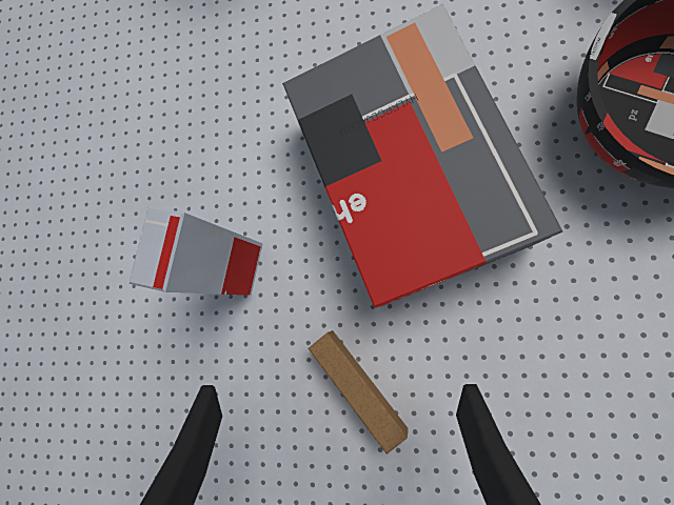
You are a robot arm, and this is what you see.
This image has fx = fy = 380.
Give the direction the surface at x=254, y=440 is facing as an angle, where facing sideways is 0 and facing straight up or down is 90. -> 90°
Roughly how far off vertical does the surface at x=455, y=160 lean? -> 90°
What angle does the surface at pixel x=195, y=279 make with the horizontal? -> 90°
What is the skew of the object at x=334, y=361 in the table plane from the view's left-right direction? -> 51°
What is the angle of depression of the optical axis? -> 77°
